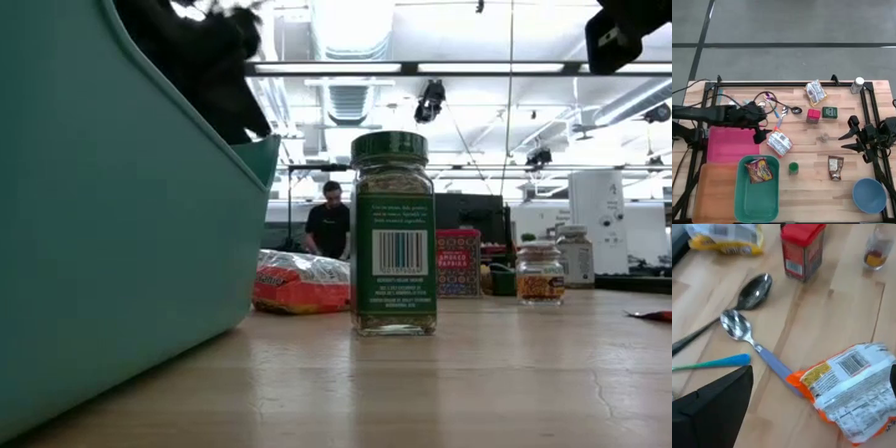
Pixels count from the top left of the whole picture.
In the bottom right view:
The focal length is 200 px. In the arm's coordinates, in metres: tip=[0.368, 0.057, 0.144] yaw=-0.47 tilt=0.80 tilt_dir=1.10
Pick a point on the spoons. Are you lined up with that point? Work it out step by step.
Spoons: at (737, 326)
Spot straight below the gripper: (813, 405)
Gap right in the image ≈ -0.107 m
Gap up in the image ≈ 0.113 m
Image right, in the arm's axes = (cos(yaw), sin(yaw)) = (cos(-0.47), sin(-0.47)) = (0.892, -0.453)
Image up, in the arm's axes = (-sin(yaw), cos(yaw)) = (0.453, 0.892)
Move = gap right × image right + gap up × image up = -0.107 × (0.892, -0.453) + 0.113 × (0.453, 0.892) = (-0.044, 0.149) m
Target = tip + move = (0.368, 0.057) + (-0.044, 0.149) = (0.324, 0.206) m
Distance to move = √((-0.044)² + 0.149²) = 0.155 m
Lined up (within 0.02 m)? 0.155 ≥ 0.02, so no
